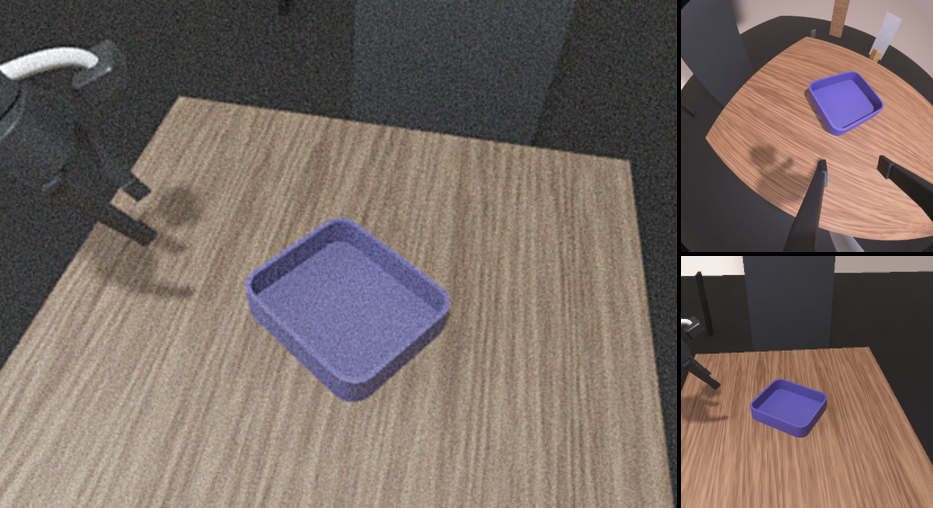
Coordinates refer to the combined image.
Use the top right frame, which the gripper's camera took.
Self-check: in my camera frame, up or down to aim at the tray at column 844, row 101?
up
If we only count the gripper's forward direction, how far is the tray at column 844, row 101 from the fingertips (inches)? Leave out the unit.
9.1
